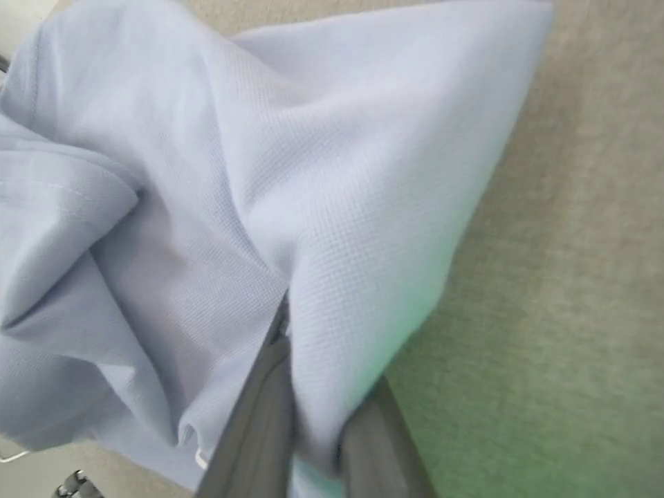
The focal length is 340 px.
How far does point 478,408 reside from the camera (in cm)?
9.5

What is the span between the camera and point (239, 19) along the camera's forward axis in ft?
0.583

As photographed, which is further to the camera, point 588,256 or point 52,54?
point 52,54

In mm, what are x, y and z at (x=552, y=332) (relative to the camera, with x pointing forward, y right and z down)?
(91, 58, 22)

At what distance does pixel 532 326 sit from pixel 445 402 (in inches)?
1.26

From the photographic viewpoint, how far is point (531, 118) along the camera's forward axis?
0.105m

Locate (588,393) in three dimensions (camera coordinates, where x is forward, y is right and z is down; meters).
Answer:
(0.086, 0.064, 0.036)

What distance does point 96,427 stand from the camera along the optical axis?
5.30 inches

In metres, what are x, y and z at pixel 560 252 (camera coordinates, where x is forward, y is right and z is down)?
(0.094, 0.062, 0.001)

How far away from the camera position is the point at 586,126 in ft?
0.325

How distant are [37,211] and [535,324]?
176 mm

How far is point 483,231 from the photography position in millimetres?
103

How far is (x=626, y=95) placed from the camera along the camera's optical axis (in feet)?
0.318

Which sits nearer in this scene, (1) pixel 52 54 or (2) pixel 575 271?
(2) pixel 575 271

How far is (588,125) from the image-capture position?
0.099 m

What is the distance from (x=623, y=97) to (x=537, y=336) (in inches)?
2.86

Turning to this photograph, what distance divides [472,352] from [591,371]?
1.10 inches

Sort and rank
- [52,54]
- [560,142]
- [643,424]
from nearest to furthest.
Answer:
1. [643,424]
2. [560,142]
3. [52,54]

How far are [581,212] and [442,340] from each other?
5.2cm

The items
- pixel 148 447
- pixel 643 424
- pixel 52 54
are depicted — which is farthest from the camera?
pixel 52 54

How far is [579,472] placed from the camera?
0.084 metres

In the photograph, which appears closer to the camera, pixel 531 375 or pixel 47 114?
pixel 531 375

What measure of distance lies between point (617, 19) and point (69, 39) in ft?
0.734
